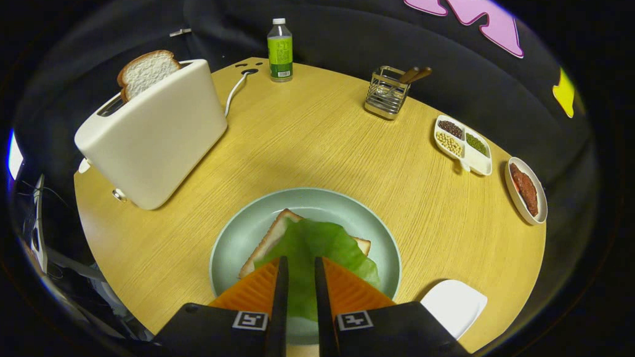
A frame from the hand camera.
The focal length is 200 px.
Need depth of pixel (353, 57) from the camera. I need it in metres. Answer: 0.501 metres
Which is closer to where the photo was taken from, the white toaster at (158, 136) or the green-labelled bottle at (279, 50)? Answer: the white toaster
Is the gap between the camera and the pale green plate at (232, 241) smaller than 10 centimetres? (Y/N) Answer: N
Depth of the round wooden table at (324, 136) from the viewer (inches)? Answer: 13.8 inches
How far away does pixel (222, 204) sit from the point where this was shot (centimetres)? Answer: 25.3 centimetres
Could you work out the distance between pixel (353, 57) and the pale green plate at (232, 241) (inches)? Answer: 24.4 inches
